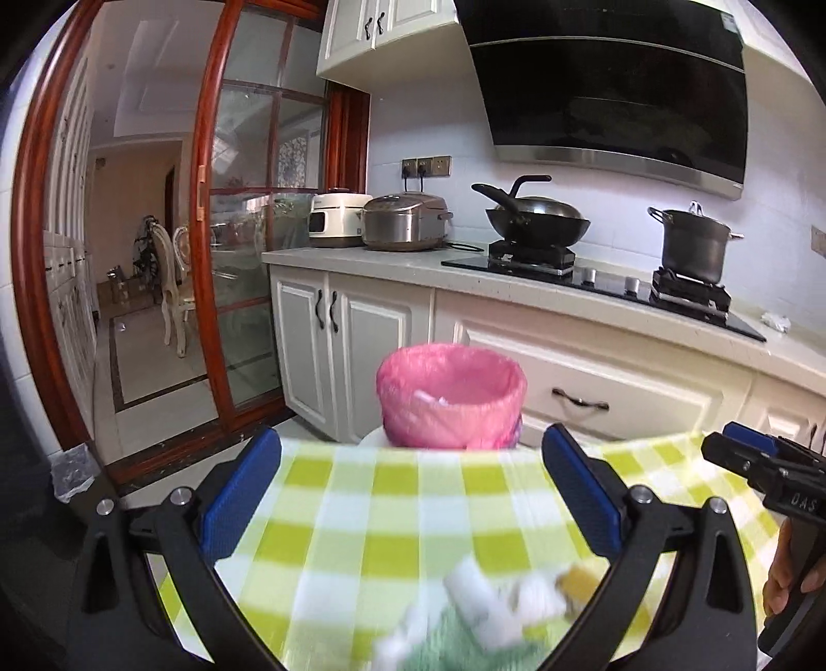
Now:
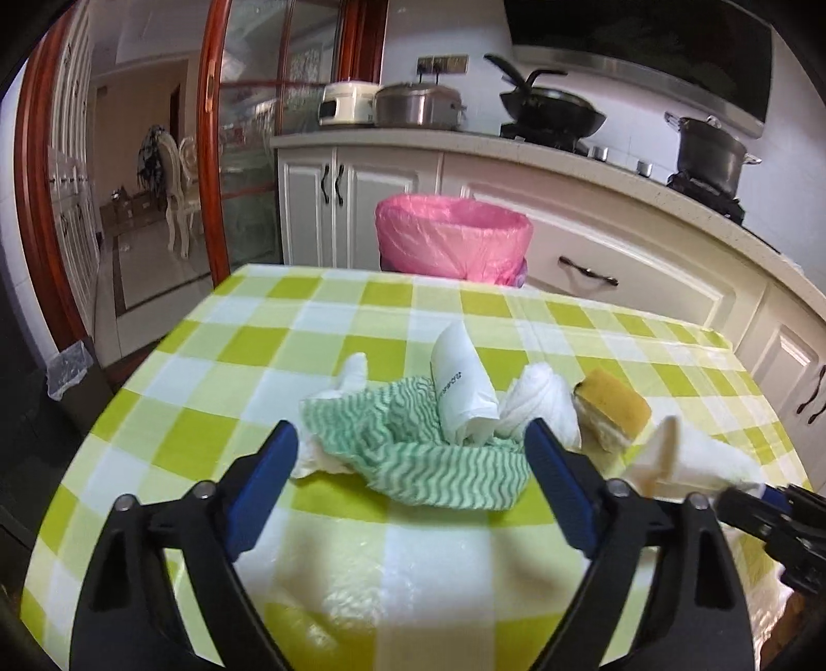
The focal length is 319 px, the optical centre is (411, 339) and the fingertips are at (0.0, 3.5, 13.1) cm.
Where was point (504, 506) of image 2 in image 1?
out of view
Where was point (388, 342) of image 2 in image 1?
[403, 538]
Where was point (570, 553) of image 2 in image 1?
out of view
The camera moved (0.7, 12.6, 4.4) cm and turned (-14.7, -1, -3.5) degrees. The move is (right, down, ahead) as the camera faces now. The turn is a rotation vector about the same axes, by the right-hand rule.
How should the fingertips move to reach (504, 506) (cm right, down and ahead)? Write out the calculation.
Match in image 1: out of view, so can't triangulate
Estimated depth ≈ 14.4 cm
Right of the camera ≈ 4.8 cm
Down from the camera ≈ 8.6 cm
Offset = (right, down, depth) - fingertips = (4.8, 8.6, 14.4) - (0.0, 3.5, 13.1) = (4.8, 5.1, 1.3) cm
Between the fingers? no
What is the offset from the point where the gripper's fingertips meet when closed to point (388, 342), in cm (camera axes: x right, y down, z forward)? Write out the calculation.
Match in image 1: (403, 538)
Lens distortion: too large to triangulate
Estimated depth ≈ 28.9 cm
Right of the camera = (x - centre x) * depth / focal length = (388 - 411) * 28.9 / 319 = -2.1 cm
Down from the camera = (y - centre y) * depth / focal length = (342 - 339) * 28.9 / 319 = 0.3 cm
Offset = (right, down, depth) - fingertips = (-2.1, 0.3, 28.9) - (0.0, 3.5, 13.1) = (-2.1, -3.2, 15.8) cm
Between the fingers? no
